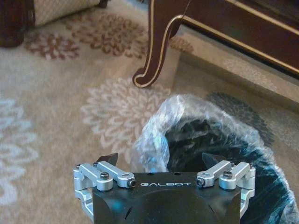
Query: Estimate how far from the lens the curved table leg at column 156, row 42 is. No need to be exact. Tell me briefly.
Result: 26 in or so.
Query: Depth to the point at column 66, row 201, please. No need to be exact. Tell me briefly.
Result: Close to 16 in.
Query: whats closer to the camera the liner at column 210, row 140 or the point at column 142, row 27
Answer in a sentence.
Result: It looks like the liner at column 210, row 140 is nearer.
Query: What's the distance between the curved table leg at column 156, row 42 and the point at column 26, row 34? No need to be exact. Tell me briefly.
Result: approx 22 in
